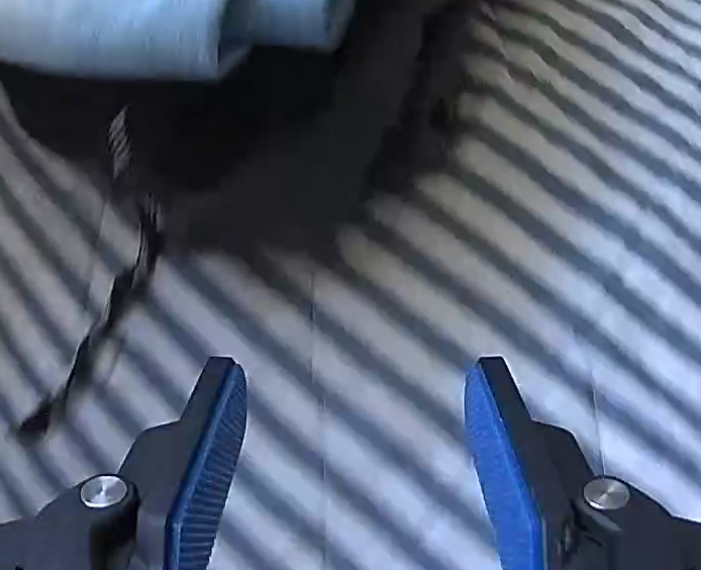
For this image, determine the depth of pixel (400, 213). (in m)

0.241 meters.

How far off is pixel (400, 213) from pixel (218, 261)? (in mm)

74 millimeters.

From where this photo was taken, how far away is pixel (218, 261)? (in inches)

9.5 inches.

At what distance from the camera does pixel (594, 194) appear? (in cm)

23.6 centimeters.

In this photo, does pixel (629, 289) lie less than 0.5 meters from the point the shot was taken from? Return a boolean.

True

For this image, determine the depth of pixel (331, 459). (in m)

0.207 meters.

